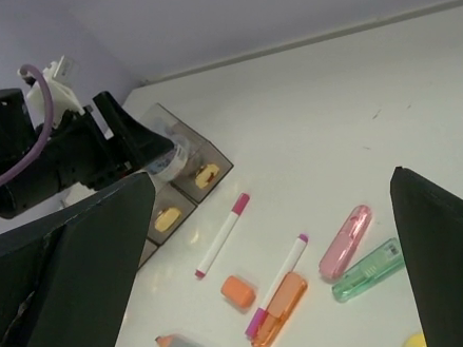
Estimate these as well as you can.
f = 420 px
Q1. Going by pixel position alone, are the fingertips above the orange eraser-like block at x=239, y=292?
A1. yes

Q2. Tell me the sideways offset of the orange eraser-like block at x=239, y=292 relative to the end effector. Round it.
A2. 5 cm to the left

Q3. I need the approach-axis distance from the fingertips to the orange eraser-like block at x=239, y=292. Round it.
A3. 8 cm

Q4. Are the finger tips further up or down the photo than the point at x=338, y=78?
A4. down

